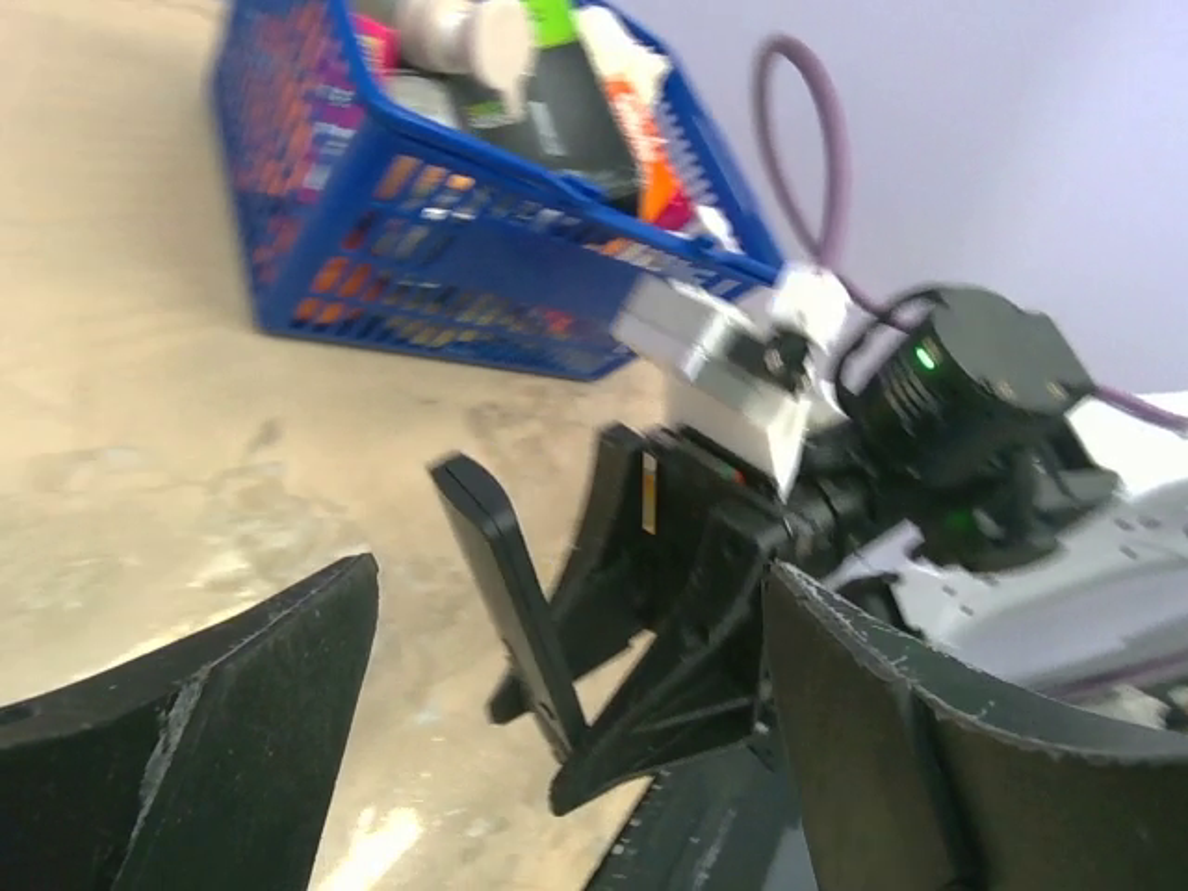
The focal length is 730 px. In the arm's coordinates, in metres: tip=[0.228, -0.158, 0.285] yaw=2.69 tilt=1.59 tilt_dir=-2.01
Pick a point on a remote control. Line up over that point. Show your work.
Remote control: pixel (502, 576)
Going straight down, the gripper lands at: (156, 850)
Error right in the image ≈ 0.007 m
Error up in the image ≈ 0.020 m
Image right, in the arm's axes = (cos(yaw), sin(yaw)) = (cos(2.69), sin(2.69)) = (-0.900, 0.436)
Image up, in the arm's axes = (-sin(yaw), cos(yaw)) = (-0.436, -0.900)
Move = error right × image right + error up × image up = 0.007 × (-0.900, 0.436) + 0.020 × (-0.436, -0.900) = (-0.015, -0.015) m
New position = tip + move = (0.228, -0.158) + (-0.015, -0.015) = (0.213, -0.173) m
Distance to move = √((-0.015)² + (-0.015)²) = 0.021 m
Lined up before the move (within 0.02 m)? 0.021 ≥ 0.02, so no
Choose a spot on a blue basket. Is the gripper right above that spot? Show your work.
Blue basket: pixel (297, 260)
Going straight down, the gripper lands at: (156, 850)
Error right in the image ≈ -0.057 m (as if seen from straight overhead; perspective puts the point's pixel right of the landing spot)
Error up in the image ≈ 0.277 m
Image right, in the arm's axes = (cos(yaw), sin(yaw)) = (cos(2.69), sin(2.69)) = (-0.900, 0.436)
Image up, in the arm's axes = (-sin(yaw), cos(yaw)) = (-0.436, -0.900)
Move = error right × image right + error up × image up = -0.057 × (-0.900, 0.436) + 0.277 × (-0.436, -0.900) = (-0.069, -0.274) m
New position = tip + move = (0.228, -0.158) + (-0.069, -0.274) = (0.159, -0.432) m
Distance to move = √((-0.069)² + (-0.274)²) = 0.283 m
Lined up (within 0.02 m)? 0.283 ≥ 0.02, so no
